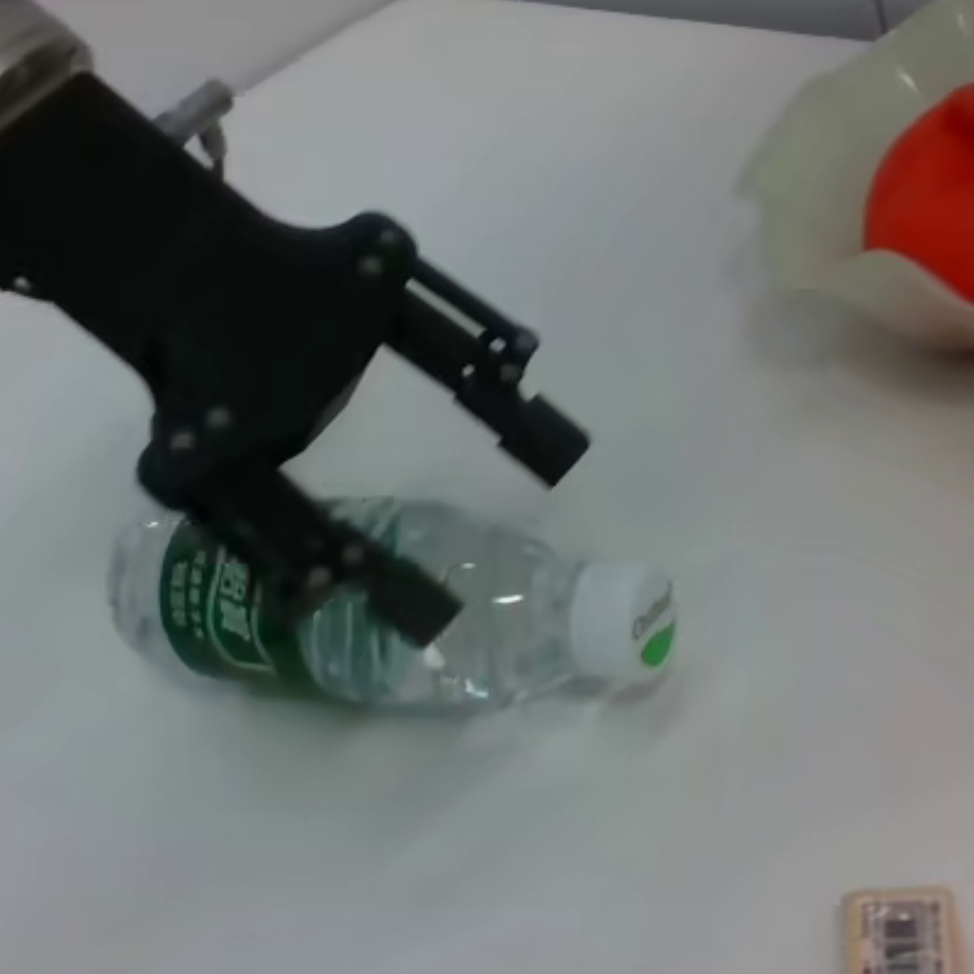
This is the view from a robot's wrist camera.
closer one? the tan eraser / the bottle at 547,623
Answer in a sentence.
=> Between the tan eraser and the bottle at 547,623, the one closer to the camera is the tan eraser.
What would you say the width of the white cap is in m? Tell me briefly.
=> The width of the white cap is 0.027 meters.
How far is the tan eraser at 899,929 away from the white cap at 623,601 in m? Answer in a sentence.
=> From the tan eraser at 899,929 to the white cap at 623,601 it is 0.106 meters.
